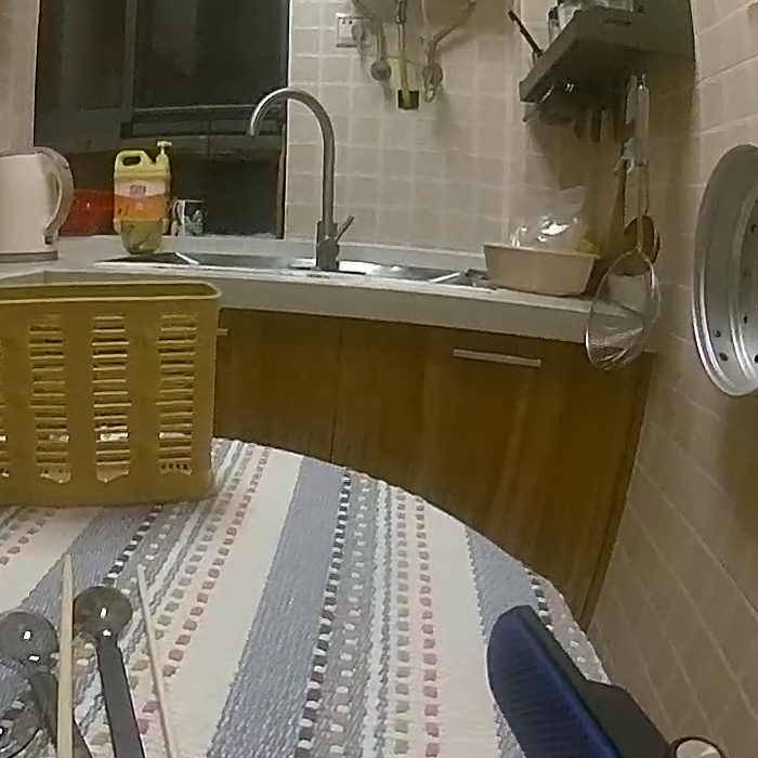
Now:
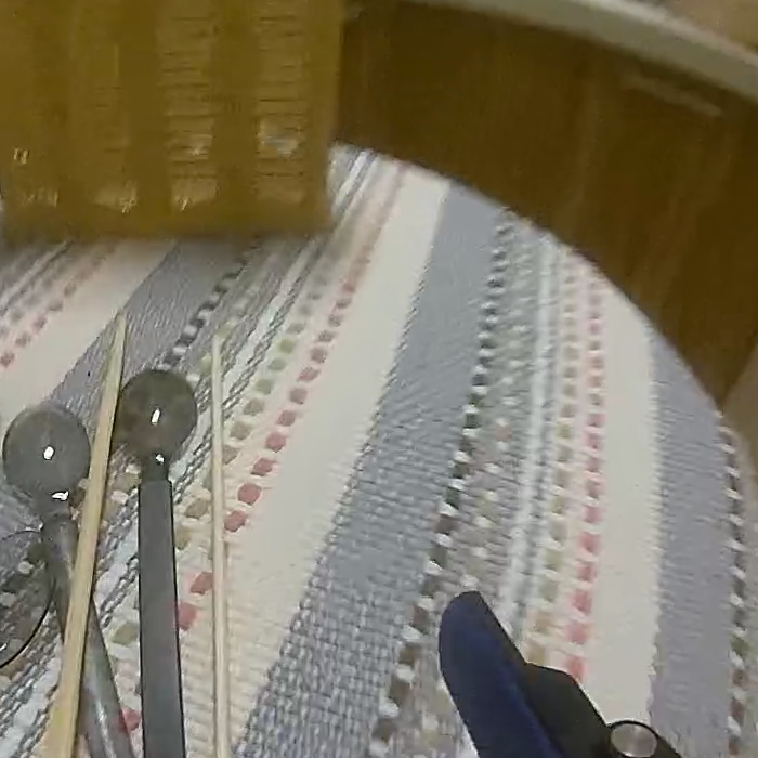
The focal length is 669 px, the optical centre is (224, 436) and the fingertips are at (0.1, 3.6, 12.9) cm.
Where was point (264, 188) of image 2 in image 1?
[165, 465]
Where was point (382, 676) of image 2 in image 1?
[288, 748]
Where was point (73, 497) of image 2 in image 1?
[48, 662]
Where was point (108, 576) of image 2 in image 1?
[82, 707]
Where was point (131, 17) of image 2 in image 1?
[67, 331]
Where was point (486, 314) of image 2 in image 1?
[337, 536]
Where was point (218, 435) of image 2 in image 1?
[149, 623]
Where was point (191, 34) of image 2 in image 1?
[110, 345]
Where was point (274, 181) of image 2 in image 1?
[172, 459]
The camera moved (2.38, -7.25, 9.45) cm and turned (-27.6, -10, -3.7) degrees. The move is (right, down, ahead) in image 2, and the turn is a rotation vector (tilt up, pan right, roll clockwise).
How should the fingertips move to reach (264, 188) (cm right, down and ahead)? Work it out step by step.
Match in image 1: (165, 465)
Lens distortion: too large to triangulate
Estimated depth ≈ 33.0 cm
Right of the camera ≈ 2.1 cm
Down from the camera ≈ -12.9 cm
Offset = (right, down, depth) − fingertips = (2.1, -12.9, 33.0) − (0.1, 3.6, 12.9) = (2.0, -16.5, 20.1) cm
Between the fingers? no
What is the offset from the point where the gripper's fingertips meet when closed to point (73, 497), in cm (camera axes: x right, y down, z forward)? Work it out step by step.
Match in image 1: (48, 662)
Lens distortion: too large to triangulate
Estimated depth ≈ 24.0 cm
Right of the camera = (x − centre x) × depth ÷ focal length = (73 − 224) × 24.0 ÷ 669 = -5.4 cm
Down from the camera = (y − centre y) × depth ÷ focal length = (497 − 436) × 24.0 ÷ 669 = 2.2 cm
Offset = (right, down, depth) − fingertips = (-5.4, 2.2, 24.0) − (0.1, 3.6, 12.9) = (-5.5, -1.4, 11.1) cm
Between the fingers? no
